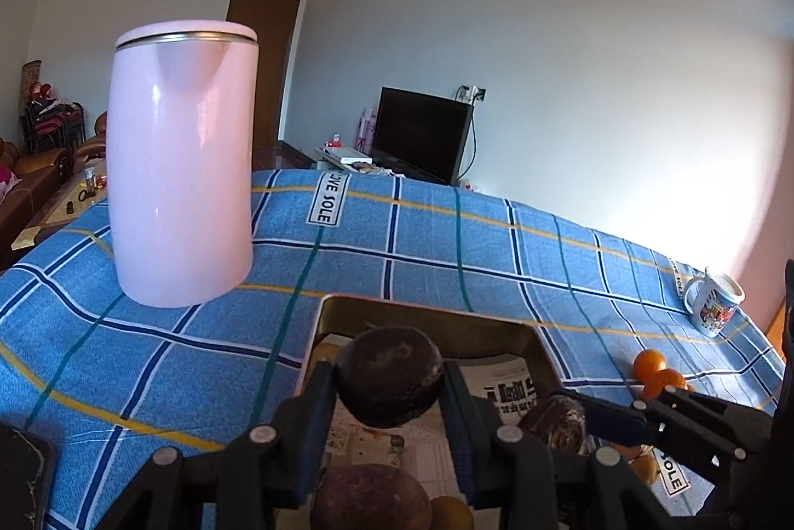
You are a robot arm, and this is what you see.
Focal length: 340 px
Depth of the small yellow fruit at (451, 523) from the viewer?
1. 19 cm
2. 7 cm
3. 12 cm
3
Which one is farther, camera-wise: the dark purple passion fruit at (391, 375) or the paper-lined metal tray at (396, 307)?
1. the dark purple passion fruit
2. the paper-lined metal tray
2
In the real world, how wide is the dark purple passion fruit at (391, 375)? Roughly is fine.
4 cm.
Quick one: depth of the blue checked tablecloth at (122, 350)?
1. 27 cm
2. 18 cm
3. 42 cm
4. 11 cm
2
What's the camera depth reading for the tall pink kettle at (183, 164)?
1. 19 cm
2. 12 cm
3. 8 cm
1
